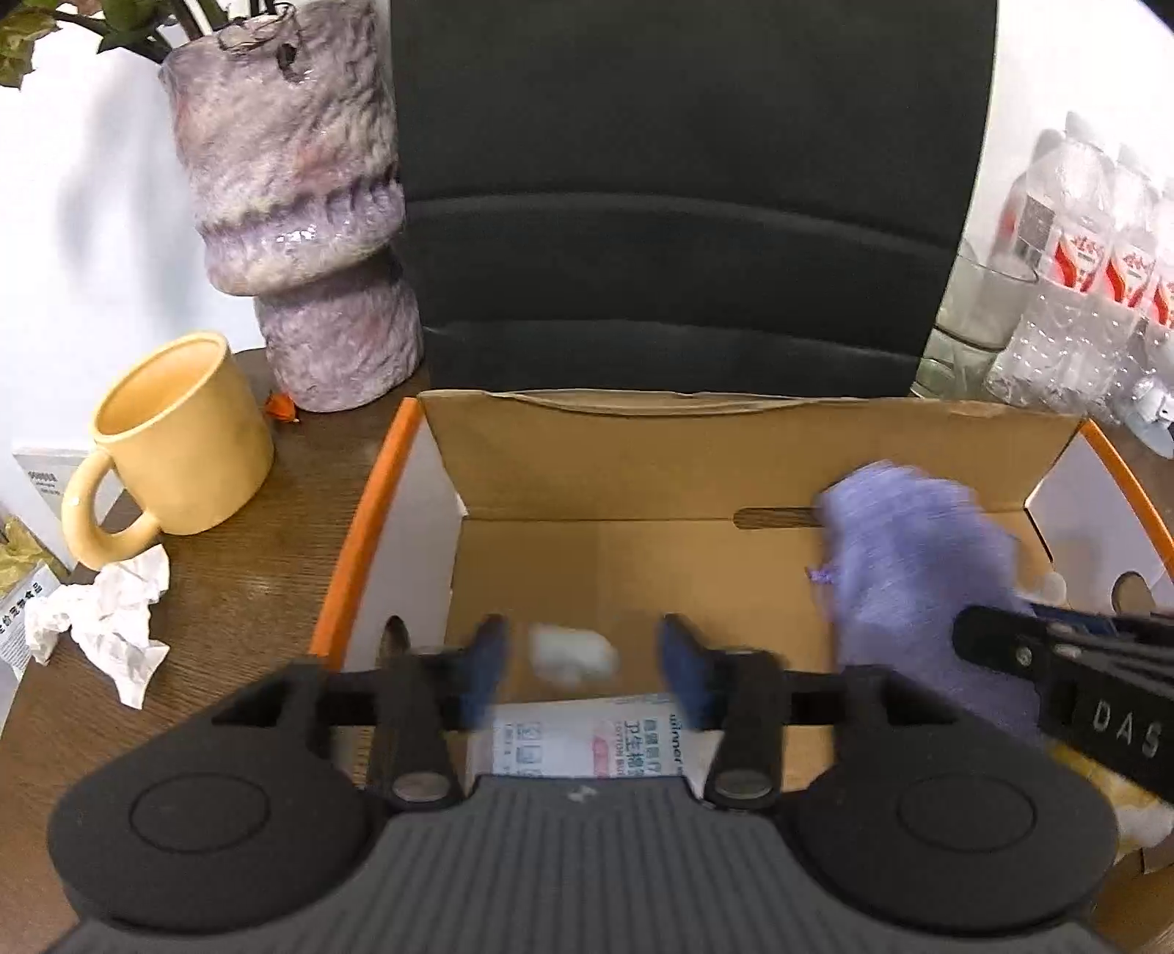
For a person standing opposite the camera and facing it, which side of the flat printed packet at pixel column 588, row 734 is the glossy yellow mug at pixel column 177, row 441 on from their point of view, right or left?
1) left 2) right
2
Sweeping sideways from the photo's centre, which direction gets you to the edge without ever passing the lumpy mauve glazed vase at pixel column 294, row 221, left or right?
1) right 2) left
1
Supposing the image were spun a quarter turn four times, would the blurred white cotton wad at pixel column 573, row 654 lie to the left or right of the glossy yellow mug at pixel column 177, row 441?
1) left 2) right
2
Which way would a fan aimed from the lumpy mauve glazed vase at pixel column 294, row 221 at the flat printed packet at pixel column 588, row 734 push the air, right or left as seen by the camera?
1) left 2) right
2
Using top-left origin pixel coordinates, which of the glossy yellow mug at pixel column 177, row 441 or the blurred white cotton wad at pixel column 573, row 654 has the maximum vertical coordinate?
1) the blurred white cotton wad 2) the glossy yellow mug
1
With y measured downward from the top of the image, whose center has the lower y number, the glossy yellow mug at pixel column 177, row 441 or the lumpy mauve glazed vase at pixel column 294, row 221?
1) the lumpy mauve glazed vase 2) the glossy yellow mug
1
